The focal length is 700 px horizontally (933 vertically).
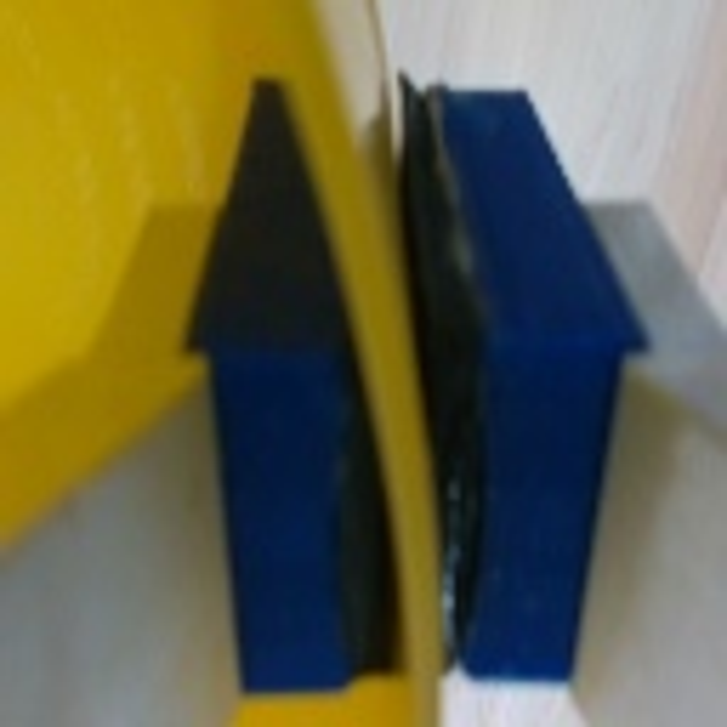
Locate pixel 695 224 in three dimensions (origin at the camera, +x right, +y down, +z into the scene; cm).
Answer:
(15.3, -4.8, 32.7)

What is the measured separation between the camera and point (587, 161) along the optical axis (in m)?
0.32

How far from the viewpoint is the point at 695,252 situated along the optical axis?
332mm

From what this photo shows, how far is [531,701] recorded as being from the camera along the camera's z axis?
1.418 feet

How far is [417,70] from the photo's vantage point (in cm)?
30.2

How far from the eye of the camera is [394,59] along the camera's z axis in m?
0.30

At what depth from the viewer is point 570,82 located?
0.997 feet

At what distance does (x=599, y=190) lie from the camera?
321 millimetres

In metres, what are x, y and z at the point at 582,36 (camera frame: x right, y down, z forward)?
(0.091, -0.102, 0.298)

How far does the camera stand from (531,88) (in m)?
0.30

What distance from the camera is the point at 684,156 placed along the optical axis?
1.036ft

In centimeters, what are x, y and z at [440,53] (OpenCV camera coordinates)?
(3.2, -9.8, 29.9)
